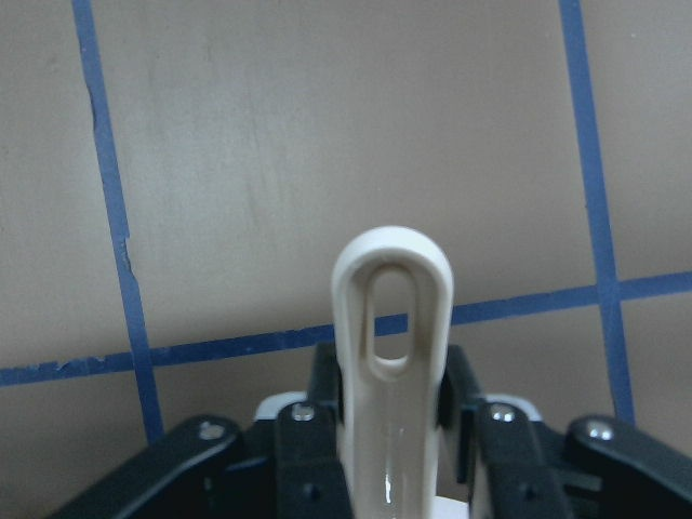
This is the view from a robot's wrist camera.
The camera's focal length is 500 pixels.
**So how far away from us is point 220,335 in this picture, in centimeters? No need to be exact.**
Roughly 25 cm

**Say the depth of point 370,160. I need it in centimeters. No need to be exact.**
Roughly 25 cm

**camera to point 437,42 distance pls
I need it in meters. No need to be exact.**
Roughly 0.24 m

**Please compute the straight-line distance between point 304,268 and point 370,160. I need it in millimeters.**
Roughly 63 mm

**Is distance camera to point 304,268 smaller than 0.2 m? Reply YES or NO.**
NO

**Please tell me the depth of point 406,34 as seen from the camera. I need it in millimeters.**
Roughly 245 mm

